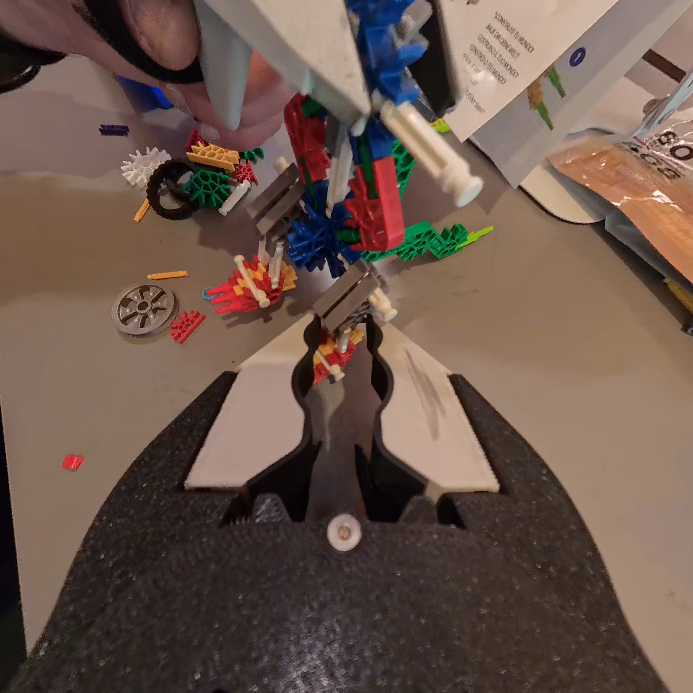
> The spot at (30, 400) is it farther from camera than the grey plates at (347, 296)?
yes
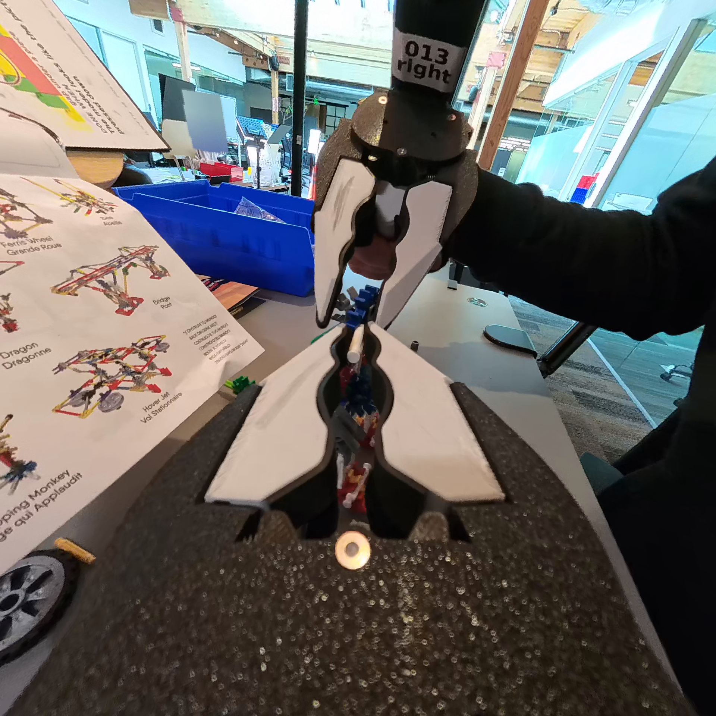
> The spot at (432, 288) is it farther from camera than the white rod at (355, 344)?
yes
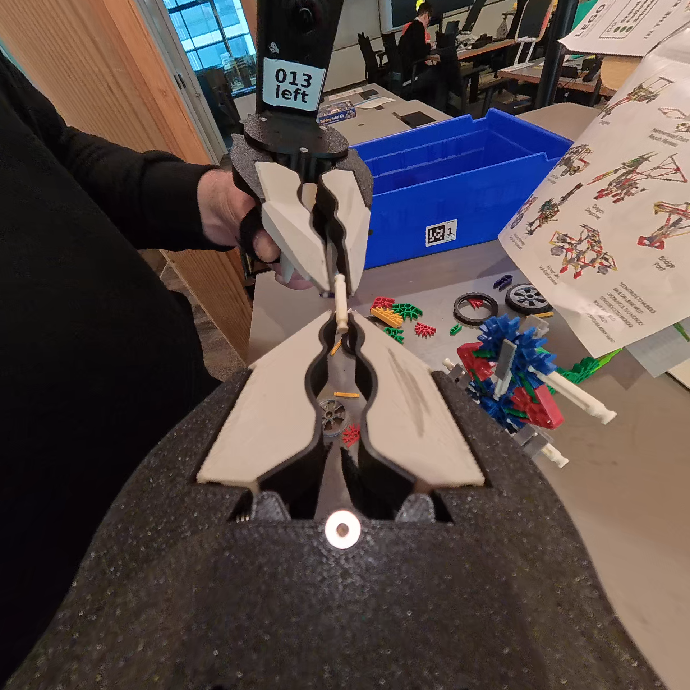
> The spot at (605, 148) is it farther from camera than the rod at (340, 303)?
yes
